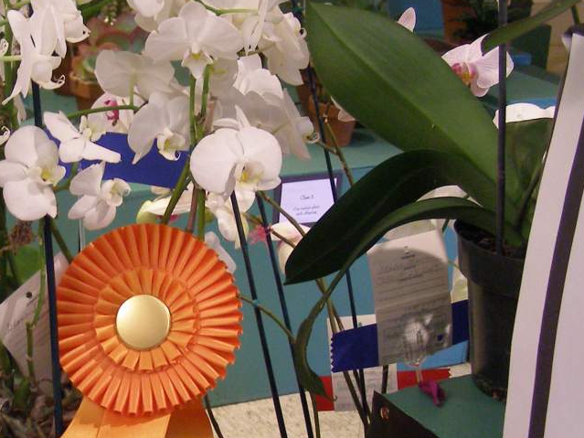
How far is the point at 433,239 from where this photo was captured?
37.9 inches

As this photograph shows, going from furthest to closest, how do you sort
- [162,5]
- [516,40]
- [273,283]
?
[516,40] > [273,283] > [162,5]

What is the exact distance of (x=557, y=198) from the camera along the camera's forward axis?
0.65 metres

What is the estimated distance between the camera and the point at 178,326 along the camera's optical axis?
783mm

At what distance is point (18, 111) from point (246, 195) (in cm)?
17

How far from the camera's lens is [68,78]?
8.42 feet

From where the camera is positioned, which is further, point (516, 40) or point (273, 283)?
point (516, 40)

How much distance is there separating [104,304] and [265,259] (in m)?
1.65

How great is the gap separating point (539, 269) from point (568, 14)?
3355 mm

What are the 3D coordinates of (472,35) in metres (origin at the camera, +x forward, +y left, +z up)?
(2.59, -0.39, 0.40)

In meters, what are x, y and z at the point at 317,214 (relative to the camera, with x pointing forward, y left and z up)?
(1.98, -0.04, 0.01)

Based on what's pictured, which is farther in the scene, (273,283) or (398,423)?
(273,283)

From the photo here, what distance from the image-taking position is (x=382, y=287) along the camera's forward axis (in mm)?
932

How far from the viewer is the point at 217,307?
0.79 m

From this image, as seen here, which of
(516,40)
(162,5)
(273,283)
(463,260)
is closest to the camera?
(162,5)

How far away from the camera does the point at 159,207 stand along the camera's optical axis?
3.02ft

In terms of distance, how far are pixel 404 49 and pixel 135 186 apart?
142 cm

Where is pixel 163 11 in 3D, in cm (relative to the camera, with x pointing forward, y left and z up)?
(76, 8, 14)

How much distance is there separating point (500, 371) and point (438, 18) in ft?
7.51

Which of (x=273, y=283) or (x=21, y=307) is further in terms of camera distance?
(x=273, y=283)

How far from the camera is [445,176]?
90 centimetres

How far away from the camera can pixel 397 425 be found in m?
0.85

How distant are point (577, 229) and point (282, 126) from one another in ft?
0.86
